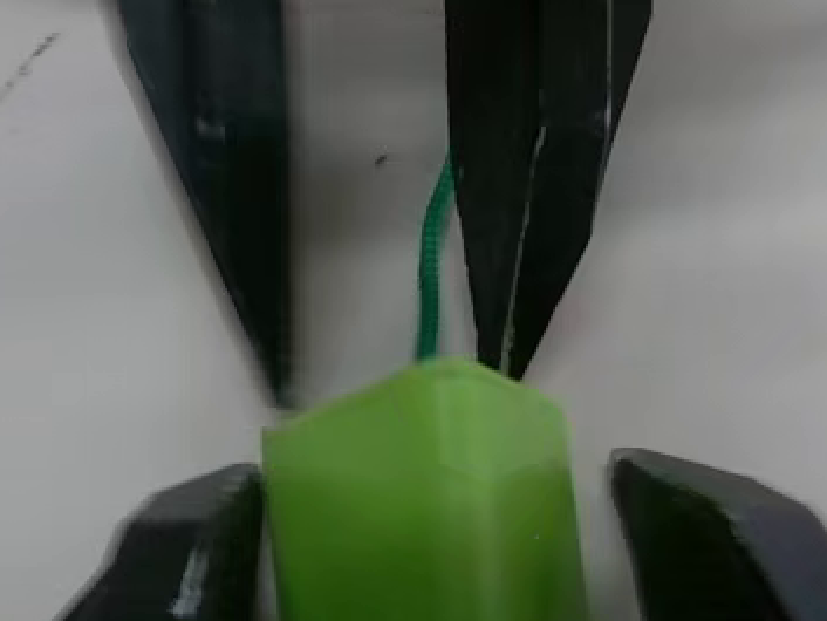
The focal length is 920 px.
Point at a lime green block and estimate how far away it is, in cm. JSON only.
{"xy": [422, 497], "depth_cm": 8.0}
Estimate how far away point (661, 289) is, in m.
0.105
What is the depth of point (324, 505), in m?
0.086
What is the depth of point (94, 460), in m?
0.100
